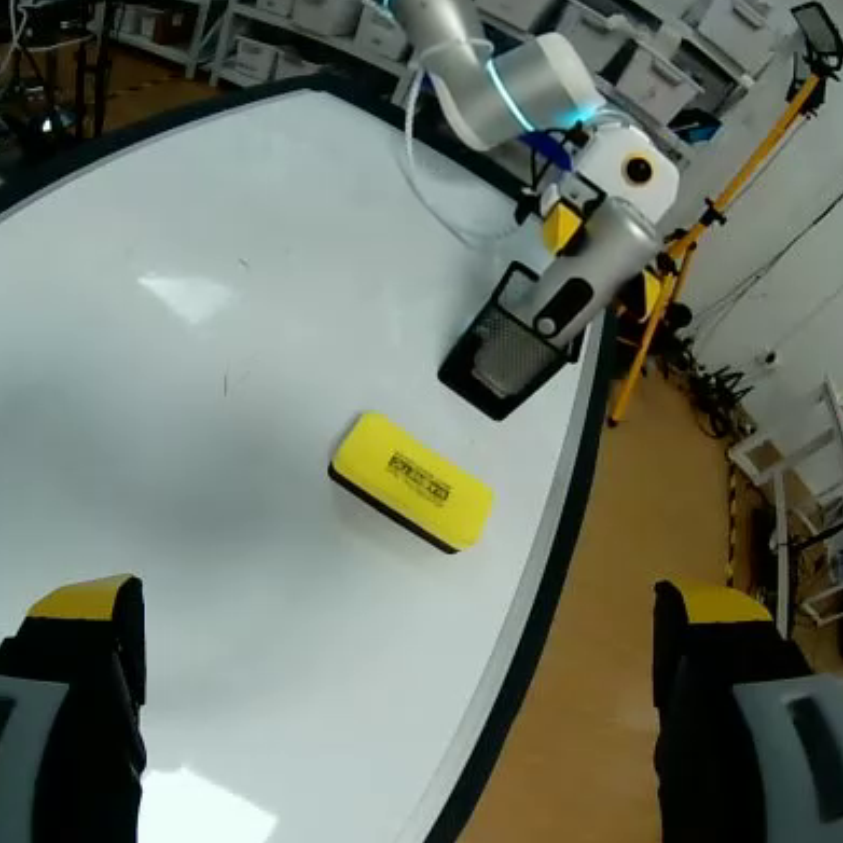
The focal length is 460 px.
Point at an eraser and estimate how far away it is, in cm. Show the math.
Position in the image: (410, 479)
Edge pixels: (341, 436), (484, 529)
Size in pixels = √((484 - 341)² + (529 - 436)²) = 171 px
Physical size ≈ 11.4 cm
Depth = focal length × physical size / size in pixels = 460 × 11.4 / 171 = 30.7 cm
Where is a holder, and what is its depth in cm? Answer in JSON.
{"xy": [496, 365], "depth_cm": 35.6}
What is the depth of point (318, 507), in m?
0.286
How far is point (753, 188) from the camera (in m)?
1.566
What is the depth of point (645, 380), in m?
2.005
